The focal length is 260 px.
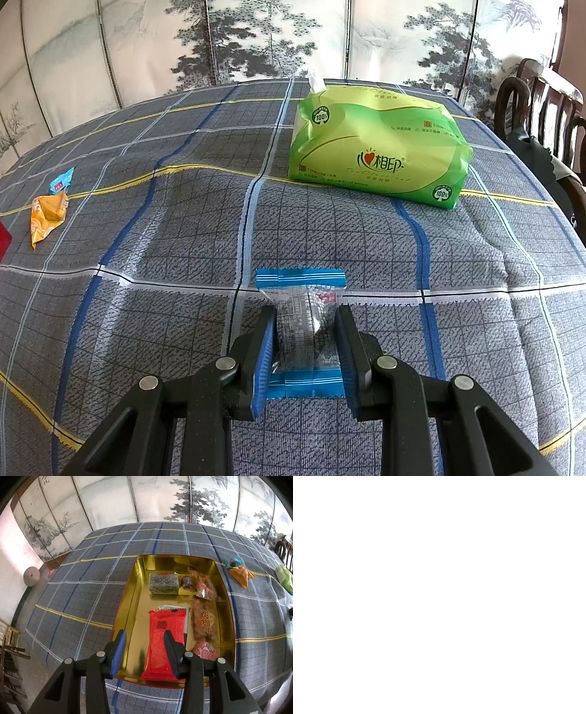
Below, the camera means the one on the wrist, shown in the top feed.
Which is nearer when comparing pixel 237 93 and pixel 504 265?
pixel 504 265

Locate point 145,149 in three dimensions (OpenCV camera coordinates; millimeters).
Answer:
(-185, -112, 274)

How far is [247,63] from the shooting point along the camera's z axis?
0.777 meters

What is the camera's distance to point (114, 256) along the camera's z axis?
15.8cm

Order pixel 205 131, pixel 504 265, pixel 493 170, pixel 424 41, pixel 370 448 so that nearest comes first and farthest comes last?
1. pixel 370 448
2. pixel 504 265
3. pixel 493 170
4. pixel 205 131
5. pixel 424 41

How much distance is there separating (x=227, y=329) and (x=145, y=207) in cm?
13.5

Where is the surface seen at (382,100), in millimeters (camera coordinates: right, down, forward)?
(64, -103, 164)

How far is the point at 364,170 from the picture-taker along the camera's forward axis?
16.9 cm

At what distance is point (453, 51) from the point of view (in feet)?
2.203

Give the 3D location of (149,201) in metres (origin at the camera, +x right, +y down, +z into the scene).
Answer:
(-0.124, -0.032, 0.196)

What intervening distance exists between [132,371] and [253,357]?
8.3 cm

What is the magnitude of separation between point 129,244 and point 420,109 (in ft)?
0.771

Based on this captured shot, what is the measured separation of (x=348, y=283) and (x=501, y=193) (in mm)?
200

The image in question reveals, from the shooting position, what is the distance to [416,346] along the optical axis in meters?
0.112

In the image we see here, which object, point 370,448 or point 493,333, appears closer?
point 370,448

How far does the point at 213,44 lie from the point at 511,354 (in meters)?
1.053

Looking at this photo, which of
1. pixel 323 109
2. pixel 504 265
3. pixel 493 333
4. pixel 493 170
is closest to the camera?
pixel 493 333

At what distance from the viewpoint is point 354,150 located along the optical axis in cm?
16.4

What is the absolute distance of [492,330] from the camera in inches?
4.25

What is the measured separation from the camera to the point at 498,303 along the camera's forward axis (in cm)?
11.7

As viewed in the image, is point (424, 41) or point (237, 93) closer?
point (237, 93)

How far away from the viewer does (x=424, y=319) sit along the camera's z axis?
0.120 metres
